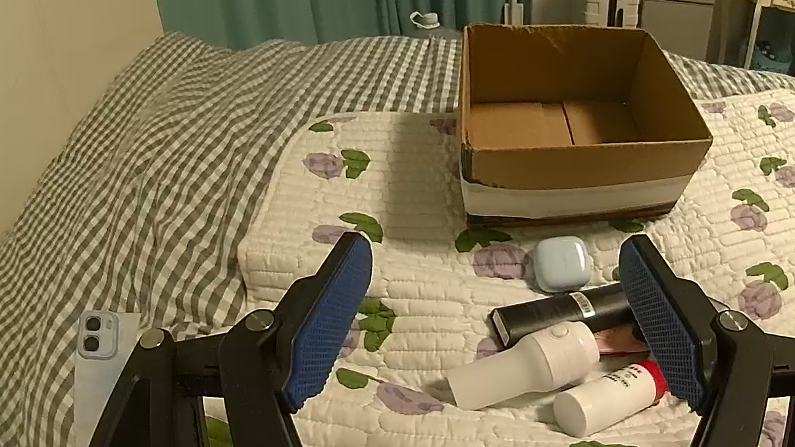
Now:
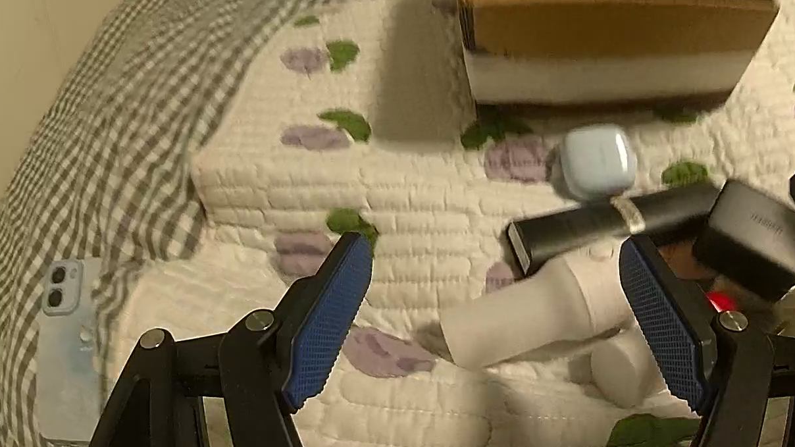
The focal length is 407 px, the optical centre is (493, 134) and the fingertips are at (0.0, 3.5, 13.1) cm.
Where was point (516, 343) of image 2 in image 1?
[499, 393]
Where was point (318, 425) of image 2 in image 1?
out of view
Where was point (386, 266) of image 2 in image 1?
[402, 339]
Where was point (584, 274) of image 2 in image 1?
[548, 346]
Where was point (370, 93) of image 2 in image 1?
[381, 200]
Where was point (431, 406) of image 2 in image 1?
[444, 433]
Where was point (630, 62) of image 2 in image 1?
[591, 189]
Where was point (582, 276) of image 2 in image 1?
[547, 348]
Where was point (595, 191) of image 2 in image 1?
[559, 286]
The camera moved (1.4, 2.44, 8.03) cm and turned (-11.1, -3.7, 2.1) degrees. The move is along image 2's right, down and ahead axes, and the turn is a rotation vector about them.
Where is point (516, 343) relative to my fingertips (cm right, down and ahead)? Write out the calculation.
In image 1: (499, 393)
Lens distortion: too large to triangulate
Estimated depth ≈ 16.2 cm
Right of the camera ≈ 1.0 cm
Down from the camera ≈ 9.2 cm
Offset = (right, down, depth) - fingertips = (1.0, 9.2, 16.2) - (0.0, 3.5, 13.1) = (1.0, 5.7, 3.1) cm
Between the fingers? no
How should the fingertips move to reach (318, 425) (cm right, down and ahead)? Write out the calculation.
In image 1: out of view, so can't triangulate
Estimated depth ≈ 11.4 cm
Right of the camera ≈ -6.7 cm
Down from the camera ≈ 11.0 cm
Offset = (right, down, depth) - fingertips = (-6.7, 11.0, 11.4) - (0.0, 3.5, 13.1) = (-6.7, 7.5, -1.7) cm
Between the fingers? no
